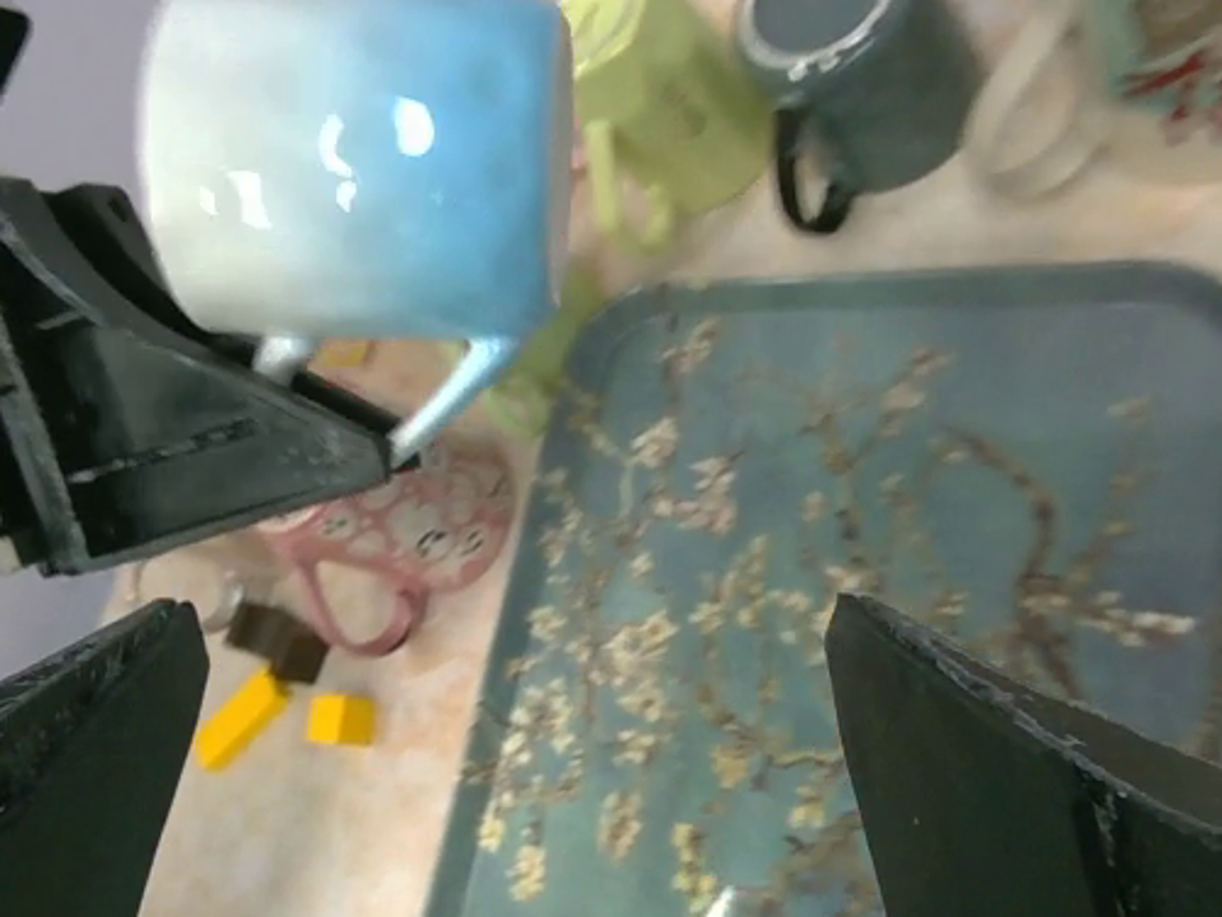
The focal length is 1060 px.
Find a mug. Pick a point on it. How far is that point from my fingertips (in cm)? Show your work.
Where the fingertips would meet: pixel (513, 618), depth ≈ 14.9 cm
Mug: pixel (357, 125), depth ≈ 22.2 cm
Ahead = object depth - fingertip depth = 22.2 - 14.9 = 7.3 cm
Right of the fingertips ≈ -3.5 cm
Down from the fingertips ≈ -9.3 cm
Distance = sqrt(ahead^2 + right^2 + down^2) = sqrt(7.3^2 + (-3.5)^2 + (-9.3)^2) = 12.3 cm
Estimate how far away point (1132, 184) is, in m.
0.420
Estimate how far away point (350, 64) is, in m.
0.221
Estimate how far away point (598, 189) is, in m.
0.507
